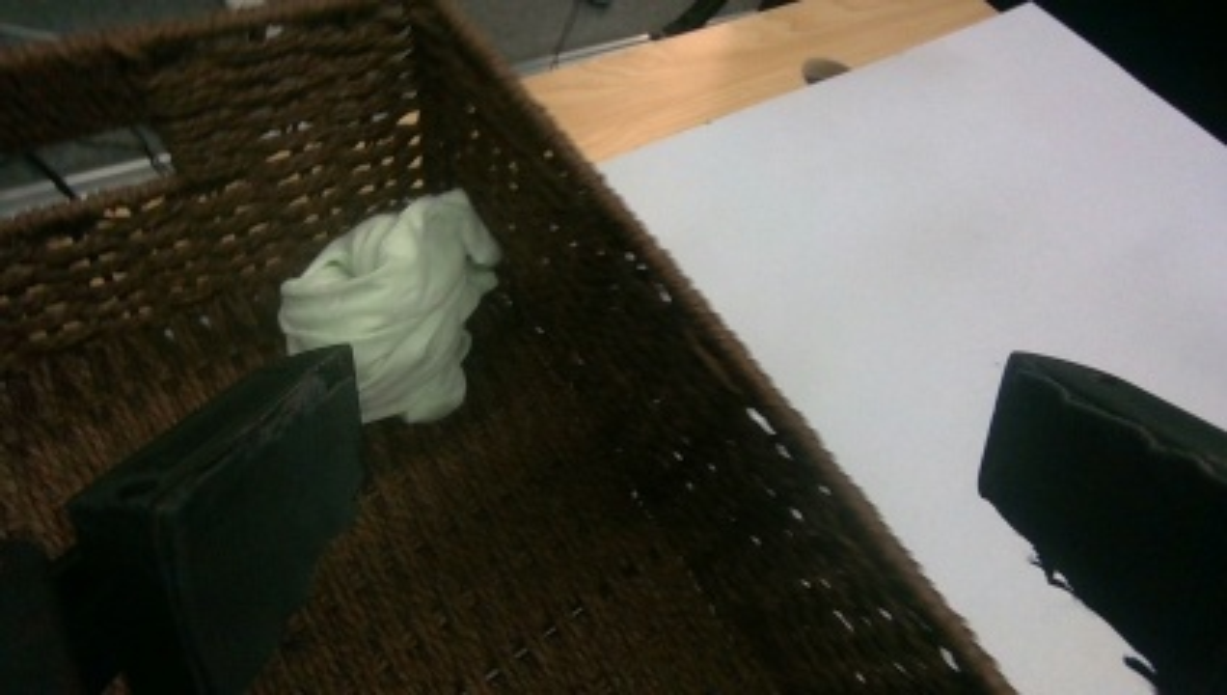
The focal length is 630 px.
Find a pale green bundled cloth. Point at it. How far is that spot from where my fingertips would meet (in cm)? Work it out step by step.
Where the fingertips would meet: pixel (667, 389), depth: about 11.4 cm
Pale green bundled cloth: pixel (386, 296), depth: about 19.8 cm
Forward = object depth - fingertip depth = 19.8 - 11.4 = 8.4 cm
Right of the fingertips: about -8.1 cm
Down from the fingertips: about -2.4 cm
Straight-line distance = sqrt(forward^2 + right^2 + down^2) = sqrt(8.4^2 + (-8.1)^2 + (-2.4)^2) = 11.9 cm
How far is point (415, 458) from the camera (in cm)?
24.2
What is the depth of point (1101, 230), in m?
0.412
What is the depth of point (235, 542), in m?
0.062
